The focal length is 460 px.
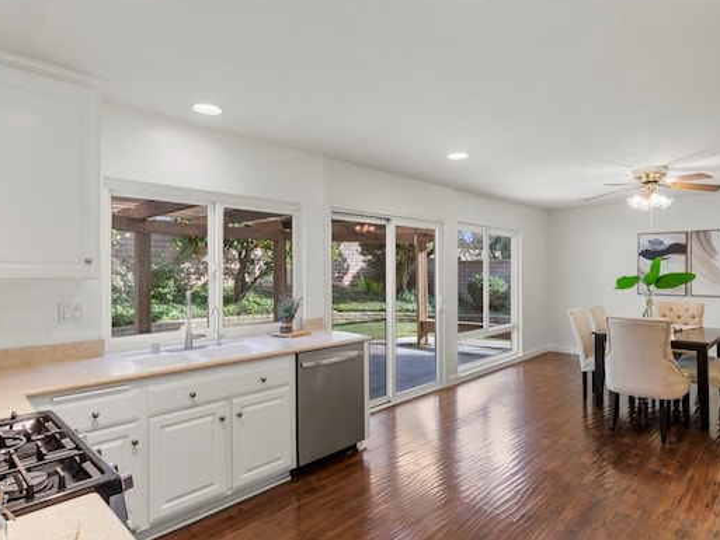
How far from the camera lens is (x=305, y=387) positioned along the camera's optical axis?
3.13m

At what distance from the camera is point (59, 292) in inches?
106

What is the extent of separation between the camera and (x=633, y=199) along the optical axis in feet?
14.3

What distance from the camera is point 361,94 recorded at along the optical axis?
8.71ft

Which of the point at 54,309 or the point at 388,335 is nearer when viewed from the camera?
the point at 54,309

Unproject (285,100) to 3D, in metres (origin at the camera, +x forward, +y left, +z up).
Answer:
(2.77, 0.44, 1.01)

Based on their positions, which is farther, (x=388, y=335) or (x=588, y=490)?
(x=388, y=335)

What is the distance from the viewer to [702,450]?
335 centimetres

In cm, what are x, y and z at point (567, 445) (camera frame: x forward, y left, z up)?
(356, -165, -139)

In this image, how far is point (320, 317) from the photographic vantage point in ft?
13.2

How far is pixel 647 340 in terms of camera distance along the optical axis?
3.59 m

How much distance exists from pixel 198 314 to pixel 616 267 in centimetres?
606

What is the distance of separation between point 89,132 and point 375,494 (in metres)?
2.61

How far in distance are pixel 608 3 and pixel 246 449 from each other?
2.89 meters

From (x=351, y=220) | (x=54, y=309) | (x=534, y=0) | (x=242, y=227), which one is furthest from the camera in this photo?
(x=351, y=220)

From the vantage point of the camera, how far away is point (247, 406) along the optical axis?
2.82 m

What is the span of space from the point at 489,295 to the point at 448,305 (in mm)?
1180

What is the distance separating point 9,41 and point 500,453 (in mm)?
3791

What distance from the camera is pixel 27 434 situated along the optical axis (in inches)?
60.4

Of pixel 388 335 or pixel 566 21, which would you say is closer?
pixel 566 21

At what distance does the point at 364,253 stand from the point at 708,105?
297 cm

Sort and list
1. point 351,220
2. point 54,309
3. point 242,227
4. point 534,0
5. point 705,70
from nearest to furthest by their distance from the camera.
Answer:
point 534,0
point 705,70
point 54,309
point 242,227
point 351,220

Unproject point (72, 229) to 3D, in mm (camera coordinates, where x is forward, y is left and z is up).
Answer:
(2398, 1430, 204)
